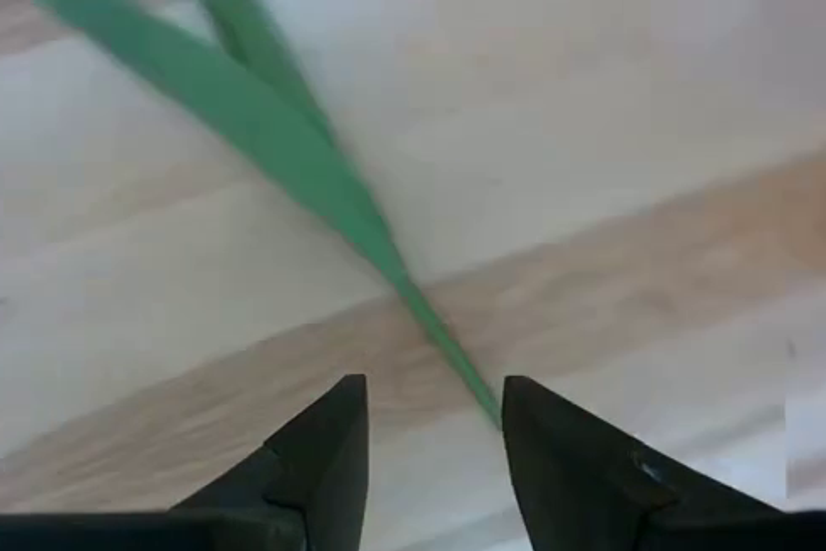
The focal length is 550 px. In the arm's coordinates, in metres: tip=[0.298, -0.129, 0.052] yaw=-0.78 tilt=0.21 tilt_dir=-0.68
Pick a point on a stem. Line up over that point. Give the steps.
Stem: pixel (422, 317)
Spot straight below the gripper: (379, 308)
Error right in the image ≈ 0.013 m
Error up in the image ≈ -0.004 m
Image right, in the arm's axes = (cos(yaw), sin(yaw)) = (cos(-0.78), sin(-0.78)) = (0.711, -0.703)
Image up, in the arm's axes = (-sin(yaw), cos(yaw)) = (0.703, 0.711)
Move = error right * image right + error up * image up = 0.013 * (0.711, -0.703) + (-0.004) * (0.703, 0.711) = (0.006, -0.012) m
Goal = tip + move = (0.298, -0.129) + (0.006, -0.012) = (0.304, -0.141) m
Distance to move = sqrt(0.006^2 + (-0.012)^2) = 0.013 m
Lined up before the move (within 0.02 m)? 0.013 < 0.02, so yes
